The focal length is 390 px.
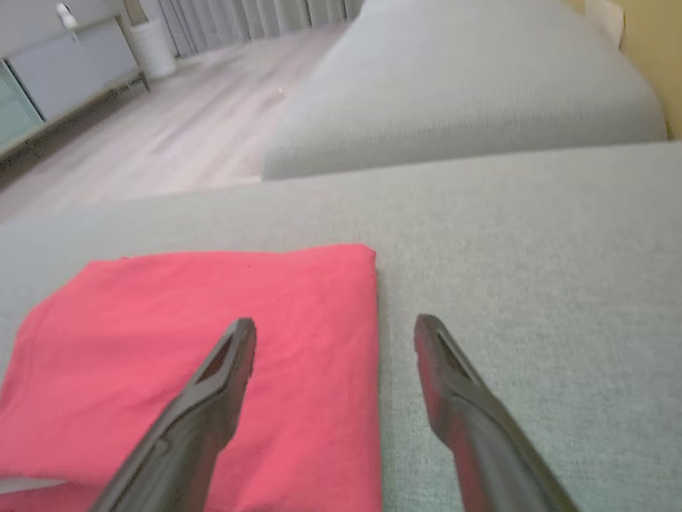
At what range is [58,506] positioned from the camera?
160 millimetres

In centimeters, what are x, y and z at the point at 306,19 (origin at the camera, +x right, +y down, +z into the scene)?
(-29.3, -198.2, 348.7)

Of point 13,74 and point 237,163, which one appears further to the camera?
point 13,74

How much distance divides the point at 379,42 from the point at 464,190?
0.632 metres

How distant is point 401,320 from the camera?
0.215 m

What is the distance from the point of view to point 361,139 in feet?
1.859

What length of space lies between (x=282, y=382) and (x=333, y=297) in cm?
5.3

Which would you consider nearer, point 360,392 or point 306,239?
point 360,392

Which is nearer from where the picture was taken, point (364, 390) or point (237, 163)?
point (364, 390)

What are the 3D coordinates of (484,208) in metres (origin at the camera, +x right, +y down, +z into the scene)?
(0.103, -0.034, 0.289)

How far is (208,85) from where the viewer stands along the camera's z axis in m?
2.641

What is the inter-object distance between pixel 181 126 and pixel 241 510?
218.0 centimetres

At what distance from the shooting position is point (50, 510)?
0.159 m

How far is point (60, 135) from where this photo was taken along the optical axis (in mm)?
2483

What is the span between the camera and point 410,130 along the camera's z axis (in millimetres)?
548

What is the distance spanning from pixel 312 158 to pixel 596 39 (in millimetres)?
485

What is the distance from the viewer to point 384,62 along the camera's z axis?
703 millimetres

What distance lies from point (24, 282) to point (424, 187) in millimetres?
370

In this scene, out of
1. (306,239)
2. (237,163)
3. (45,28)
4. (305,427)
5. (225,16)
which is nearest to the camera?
(305,427)

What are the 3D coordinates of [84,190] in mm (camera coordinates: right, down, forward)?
(-1070, -276, 1627)

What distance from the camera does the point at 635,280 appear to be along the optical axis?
210 millimetres

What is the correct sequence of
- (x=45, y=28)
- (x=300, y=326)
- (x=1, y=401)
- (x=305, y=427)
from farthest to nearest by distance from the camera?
(x=45, y=28), (x=1, y=401), (x=300, y=326), (x=305, y=427)

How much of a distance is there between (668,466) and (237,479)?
0.164 meters
